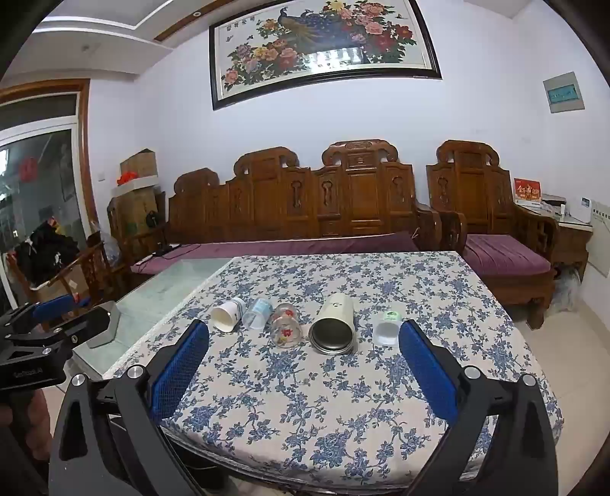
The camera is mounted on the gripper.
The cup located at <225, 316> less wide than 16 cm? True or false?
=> True
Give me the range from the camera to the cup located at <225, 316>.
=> Around 545 mm.
